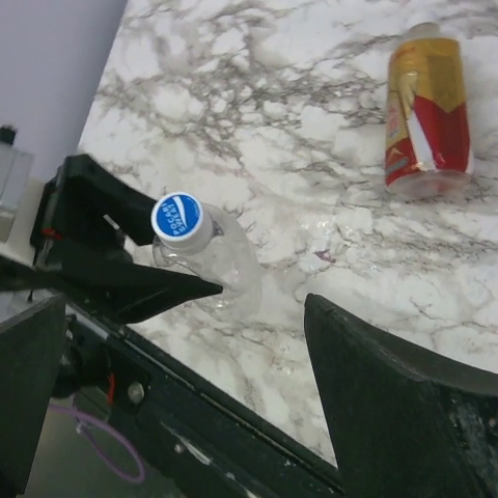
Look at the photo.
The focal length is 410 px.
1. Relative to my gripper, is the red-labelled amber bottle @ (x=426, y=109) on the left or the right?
right
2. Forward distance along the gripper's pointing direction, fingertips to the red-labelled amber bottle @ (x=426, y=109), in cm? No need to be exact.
26 cm
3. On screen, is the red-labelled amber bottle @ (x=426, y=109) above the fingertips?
yes
